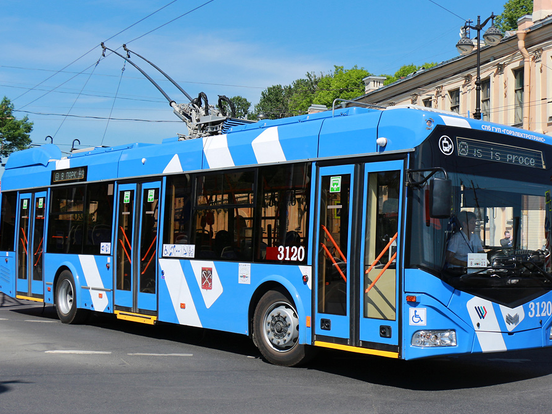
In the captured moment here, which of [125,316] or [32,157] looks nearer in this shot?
[125,316]

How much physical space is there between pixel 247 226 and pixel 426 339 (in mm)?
3273

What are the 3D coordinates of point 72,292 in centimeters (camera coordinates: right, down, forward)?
(-380, 159, 1414)

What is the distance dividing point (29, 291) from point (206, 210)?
250 inches

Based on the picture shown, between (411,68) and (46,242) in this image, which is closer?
(46,242)

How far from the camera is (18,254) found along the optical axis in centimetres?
1607

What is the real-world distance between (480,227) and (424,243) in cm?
74

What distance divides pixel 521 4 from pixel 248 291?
49.9 metres

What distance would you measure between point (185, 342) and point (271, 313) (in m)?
2.75

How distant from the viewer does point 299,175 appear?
370 inches

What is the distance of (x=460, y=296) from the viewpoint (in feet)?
25.7

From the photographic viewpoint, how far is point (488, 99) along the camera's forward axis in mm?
34937

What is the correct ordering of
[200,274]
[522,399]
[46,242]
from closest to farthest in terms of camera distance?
[522,399]
[200,274]
[46,242]

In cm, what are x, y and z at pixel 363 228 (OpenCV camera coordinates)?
(99, 25, 842)

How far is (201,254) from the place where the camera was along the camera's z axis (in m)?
10.9

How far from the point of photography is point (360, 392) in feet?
26.1

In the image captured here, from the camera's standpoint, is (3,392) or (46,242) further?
(46,242)

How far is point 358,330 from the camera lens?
27.3 feet

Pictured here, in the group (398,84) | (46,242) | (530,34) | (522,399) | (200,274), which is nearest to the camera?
(522,399)

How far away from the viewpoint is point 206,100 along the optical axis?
17.2 m

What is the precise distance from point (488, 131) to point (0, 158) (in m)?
55.6

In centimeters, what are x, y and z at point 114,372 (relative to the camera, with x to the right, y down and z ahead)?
(-190, 196, 895)

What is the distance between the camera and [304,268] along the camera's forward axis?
29.8ft
